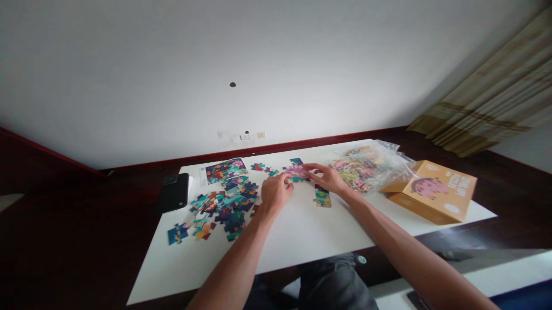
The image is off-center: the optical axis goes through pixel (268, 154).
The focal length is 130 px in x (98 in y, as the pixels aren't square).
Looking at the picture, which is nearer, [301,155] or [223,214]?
[223,214]

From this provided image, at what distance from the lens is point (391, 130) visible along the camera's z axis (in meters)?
1.895

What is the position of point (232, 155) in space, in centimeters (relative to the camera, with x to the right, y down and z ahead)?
(-44.6, 1.6, 163.5)

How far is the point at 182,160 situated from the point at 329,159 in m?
1.642

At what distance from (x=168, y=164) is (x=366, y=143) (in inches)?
75.50

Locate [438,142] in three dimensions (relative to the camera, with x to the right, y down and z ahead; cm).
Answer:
(204.7, -19.3, 160.3)

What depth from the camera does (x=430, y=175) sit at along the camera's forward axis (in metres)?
0.398

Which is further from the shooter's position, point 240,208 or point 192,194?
point 192,194

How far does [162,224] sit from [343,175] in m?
0.600

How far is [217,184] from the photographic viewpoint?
0.482 m

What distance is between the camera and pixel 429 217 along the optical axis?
34.3 cm

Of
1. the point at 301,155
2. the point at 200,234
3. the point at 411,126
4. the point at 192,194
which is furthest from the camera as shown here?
the point at 411,126

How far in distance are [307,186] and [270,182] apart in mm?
138

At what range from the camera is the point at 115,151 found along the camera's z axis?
57.28 inches

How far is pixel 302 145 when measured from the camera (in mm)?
1939

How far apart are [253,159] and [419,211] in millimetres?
547

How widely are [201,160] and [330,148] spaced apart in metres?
1.577

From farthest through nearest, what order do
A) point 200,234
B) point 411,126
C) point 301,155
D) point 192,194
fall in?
point 411,126 > point 301,155 > point 192,194 > point 200,234

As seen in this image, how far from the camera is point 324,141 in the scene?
75.74 inches

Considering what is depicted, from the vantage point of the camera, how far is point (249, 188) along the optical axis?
0.459 meters

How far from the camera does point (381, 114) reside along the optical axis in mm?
1581

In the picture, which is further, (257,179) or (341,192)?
(257,179)

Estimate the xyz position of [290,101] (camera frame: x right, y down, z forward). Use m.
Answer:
(0.227, -0.719, 1.377)
